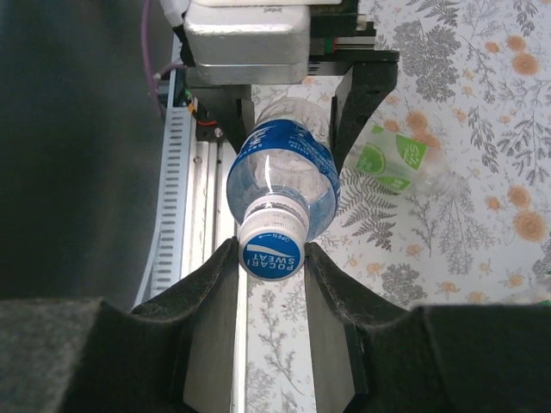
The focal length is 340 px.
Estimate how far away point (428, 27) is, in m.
0.551
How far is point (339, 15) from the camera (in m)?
0.110
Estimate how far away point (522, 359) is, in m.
0.032
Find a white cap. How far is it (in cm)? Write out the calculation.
Pixel: (272, 232)
Edges: (239, 233), (305, 242)
Size in the image = √((305 - 239)² + (242 - 233)²) = 67 px
Physical size ≈ 2.8 cm
Depth = focal length · physical size / size in the image = 340 · 2.8 / 67 = 14.2 cm
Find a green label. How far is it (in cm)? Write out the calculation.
Pixel: (411, 151)
Edges: (396, 147), (422, 158)
Size in the image = √((422 - 396)² + (158 - 147)²) = 28 px
Physical size ≈ 3.4 cm
Depth = focal length · physical size / size in the image = 340 · 3.4 / 28 = 41.3 cm
